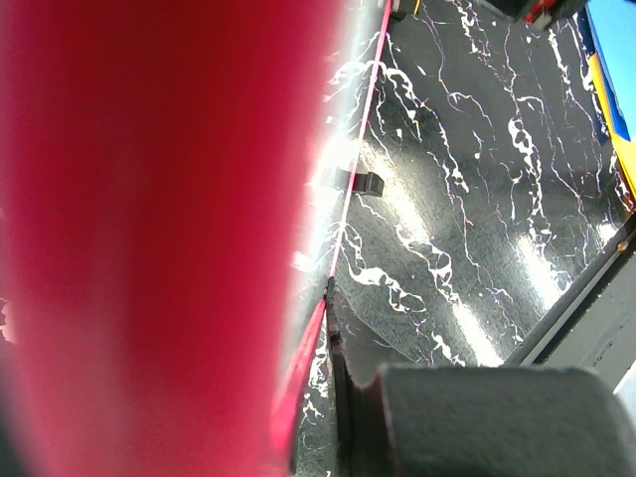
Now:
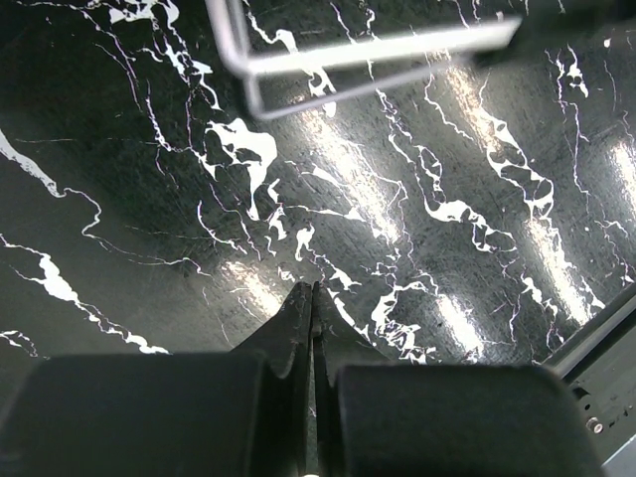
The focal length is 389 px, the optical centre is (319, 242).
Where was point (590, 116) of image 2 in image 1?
[472, 206]
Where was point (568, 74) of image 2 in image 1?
[453, 175]
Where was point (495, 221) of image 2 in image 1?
[407, 285]
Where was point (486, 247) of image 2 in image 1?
[401, 308]
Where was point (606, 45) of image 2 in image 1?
[476, 157]
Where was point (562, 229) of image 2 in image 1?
[461, 294]
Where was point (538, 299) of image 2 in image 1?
[447, 355]
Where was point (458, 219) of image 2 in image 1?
[377, 283]
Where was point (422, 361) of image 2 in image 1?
hidden
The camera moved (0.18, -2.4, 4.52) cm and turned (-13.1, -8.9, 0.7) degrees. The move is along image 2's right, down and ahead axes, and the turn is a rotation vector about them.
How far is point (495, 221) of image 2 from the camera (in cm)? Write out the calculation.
Match in image 1: (407, 285)
Lens distortion: small
Without the rotation = (407, 285) rotated by (13.1, 8.9, -0.7) degrees = (474, 194)
Parallax in y = 194 - 221 = -27 px
Pixels from centre = 194 - 242 = -48 px
Depth = (focal length * move down - pixels from centre * move ahead) / parallax = (389 * (-2.4) - (-48) * 4.52) / (-27) = (-933.6 - (-216.96)) / (-27) = -716.64 / (-27) = 26.5 cm
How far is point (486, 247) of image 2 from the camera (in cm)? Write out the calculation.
Match in image 1: (401, 308)
Lens distortion: small
Without the rotation = (401, 308) rotated by (13.1, 8.9, -0.7) degrees = (466, 218)
Parallax in y = 218 - 247 = -29 px
Pixels from centre = 218 - 242 = -24 px
Depth = (focal length * move down - pixels from centre * move ahead) / parallax = (389 * (-2.4) - (-24) * 4.52) / (-29) = (-933.6 - (-108.48)) / (-29) = -825.12 / (-29) = 28.5 cm
